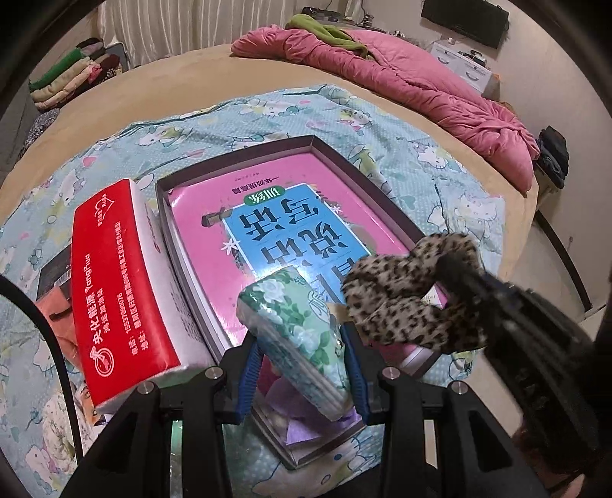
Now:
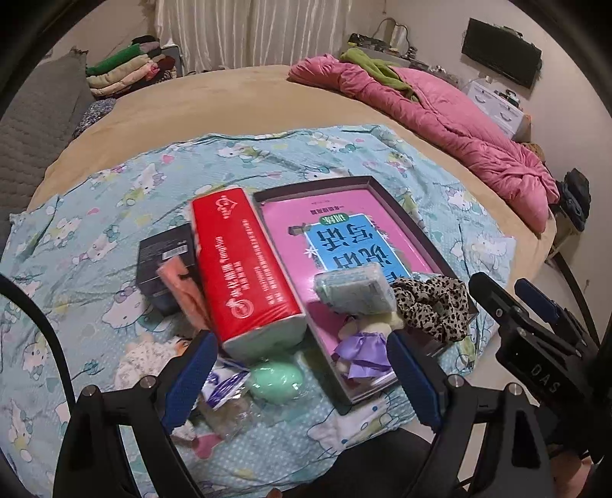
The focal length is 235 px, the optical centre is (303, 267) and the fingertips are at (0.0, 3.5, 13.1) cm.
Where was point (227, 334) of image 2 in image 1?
[95, 398]
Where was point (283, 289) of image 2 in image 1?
[155, 326]
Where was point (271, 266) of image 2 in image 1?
[141, 290]
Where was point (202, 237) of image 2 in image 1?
[73, 257]
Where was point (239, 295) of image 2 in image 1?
[100, 341]
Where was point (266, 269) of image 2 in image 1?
[129, 296]
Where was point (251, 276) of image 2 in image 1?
[114, 310]
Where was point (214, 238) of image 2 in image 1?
[83, 257]
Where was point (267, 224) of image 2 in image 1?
[174, 218]
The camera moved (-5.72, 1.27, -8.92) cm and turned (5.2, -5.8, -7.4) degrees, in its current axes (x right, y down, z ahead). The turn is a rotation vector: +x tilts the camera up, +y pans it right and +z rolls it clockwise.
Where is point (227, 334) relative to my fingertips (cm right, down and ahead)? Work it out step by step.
Match in image 1: (95, 398)
Lens distortion: too large to triangulate
Depth ≈ 17.0 cm
Right of the camera ≈ -5.9 cm
Down from the camera ≈ 5.2 cm
From the fingertips = (right, down, depth) − fingertips = (-5.9, 5.2, 17.0) − (0.0, 3.5, 13.1) = (-5.9, 1.7, 3.9) cm
Between the fingers? no
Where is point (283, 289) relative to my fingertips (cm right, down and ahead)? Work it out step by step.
Match in image 1: (155, 326)
Lens distortion: too large to triangulate
Depth ≈ 19.5 cm
Right of the camera = (x − centre x) × depth / focal length = (283 − 303) × 19.5 / 235 = -1.7 cm
Down from the camera = (y − centre y) × depth / focal length = (289 − 267) × 19.5 / 235 = 1.8 cm
From the fingertips = (right, down, depth) − fingertips = (-1.7, 1.8, 19.5) − (0.0, 3.5, 13.1) = (-1.7, -1.7, 6.4) cm
Between the fingers? no
